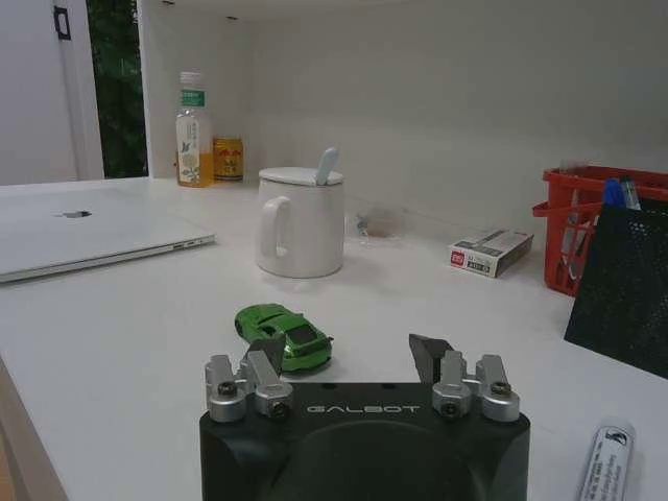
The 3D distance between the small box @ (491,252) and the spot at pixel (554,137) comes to 20.5 centimeters.
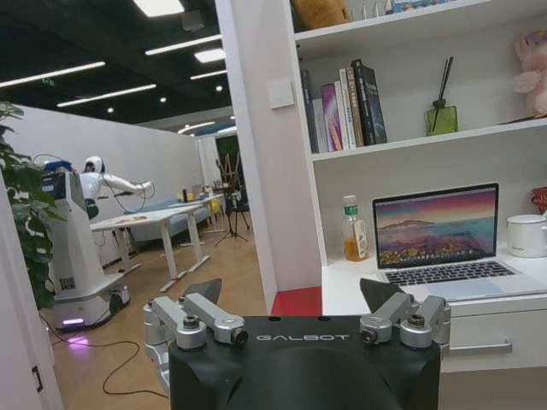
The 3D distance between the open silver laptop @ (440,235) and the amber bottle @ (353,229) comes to 25.0 centimeters.
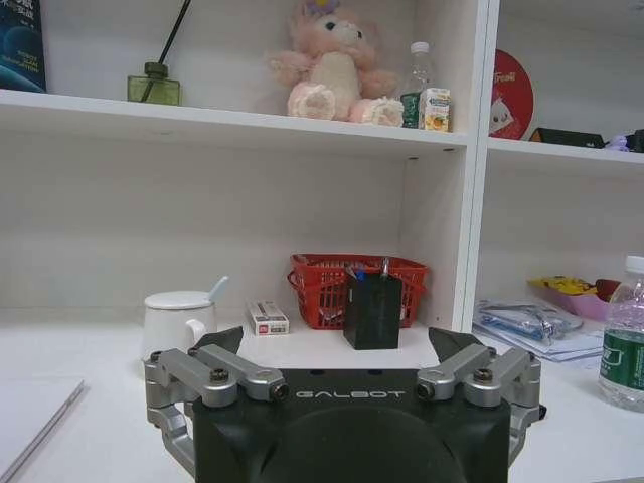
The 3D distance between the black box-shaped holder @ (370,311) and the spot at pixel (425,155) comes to 34.7 centimeters.
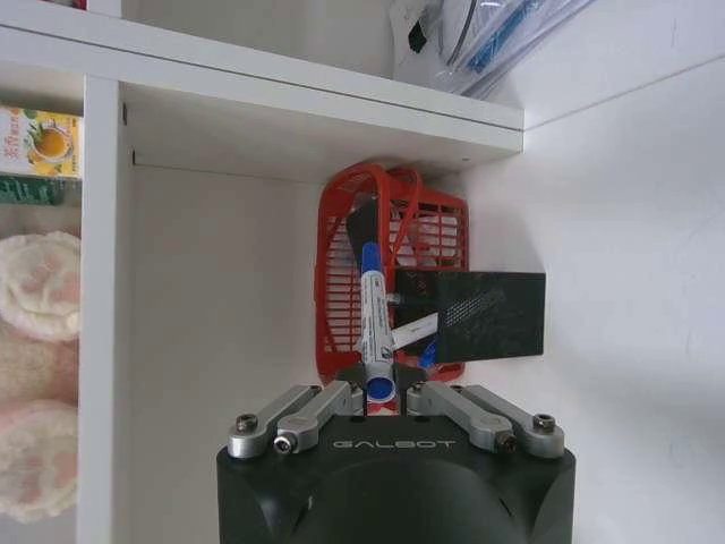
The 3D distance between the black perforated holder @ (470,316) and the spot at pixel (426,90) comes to 18.7 centimeters.
